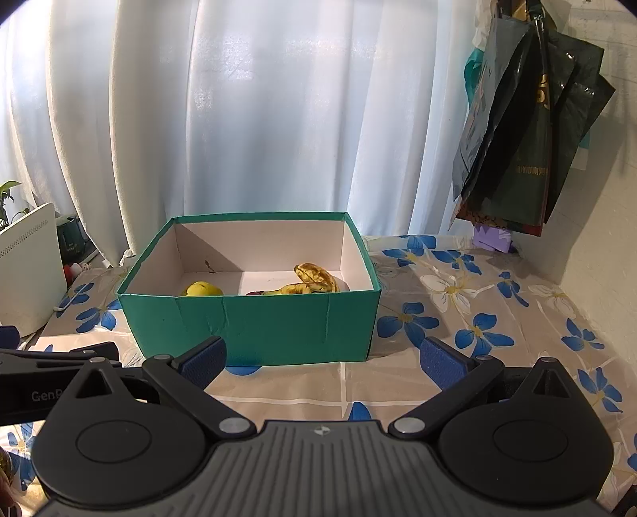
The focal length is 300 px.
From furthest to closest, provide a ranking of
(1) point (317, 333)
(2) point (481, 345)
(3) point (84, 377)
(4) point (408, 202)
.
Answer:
(4) point (408, 202), (2) point (481, 345), (1) point (317, 333), (3) point (84, 377)

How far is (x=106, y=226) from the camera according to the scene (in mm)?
510

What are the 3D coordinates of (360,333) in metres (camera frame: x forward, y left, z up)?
(0.322, -0.043, -0.072)

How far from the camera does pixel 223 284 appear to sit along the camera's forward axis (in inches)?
18.35

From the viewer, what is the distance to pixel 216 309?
280 mm

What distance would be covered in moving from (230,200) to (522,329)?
0.589 metres

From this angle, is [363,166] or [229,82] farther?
[363,166]

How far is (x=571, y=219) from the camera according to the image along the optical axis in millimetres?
440

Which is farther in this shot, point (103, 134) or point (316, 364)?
point (103, 134)

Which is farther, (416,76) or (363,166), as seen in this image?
(363,166)

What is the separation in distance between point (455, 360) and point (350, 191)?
563mm

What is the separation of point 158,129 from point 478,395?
600 mm

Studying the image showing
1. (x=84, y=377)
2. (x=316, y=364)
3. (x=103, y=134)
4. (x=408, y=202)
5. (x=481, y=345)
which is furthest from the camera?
(x=408, y=202)

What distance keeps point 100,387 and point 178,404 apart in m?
0.032

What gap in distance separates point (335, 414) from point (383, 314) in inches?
7.11

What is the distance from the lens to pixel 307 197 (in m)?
0.609

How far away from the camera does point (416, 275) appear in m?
0.515

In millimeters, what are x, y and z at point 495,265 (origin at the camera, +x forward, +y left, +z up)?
(557, -370, 6)

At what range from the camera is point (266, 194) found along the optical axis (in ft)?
1.922

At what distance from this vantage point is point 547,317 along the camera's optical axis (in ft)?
1.363

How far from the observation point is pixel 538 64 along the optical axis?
248 millimetres

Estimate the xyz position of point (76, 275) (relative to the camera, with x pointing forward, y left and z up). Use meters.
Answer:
(0.457, 0.508, -0.015)

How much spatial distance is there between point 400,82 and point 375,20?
0.140m
